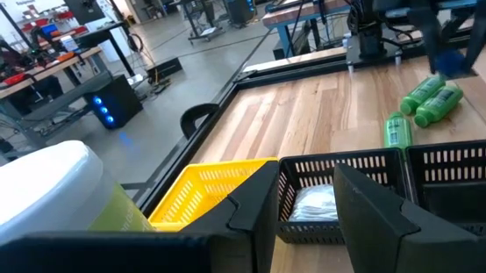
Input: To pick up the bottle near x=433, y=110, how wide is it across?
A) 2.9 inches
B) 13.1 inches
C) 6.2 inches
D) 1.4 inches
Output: D
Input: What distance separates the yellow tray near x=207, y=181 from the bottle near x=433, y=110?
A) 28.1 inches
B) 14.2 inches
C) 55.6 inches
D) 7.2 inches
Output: B
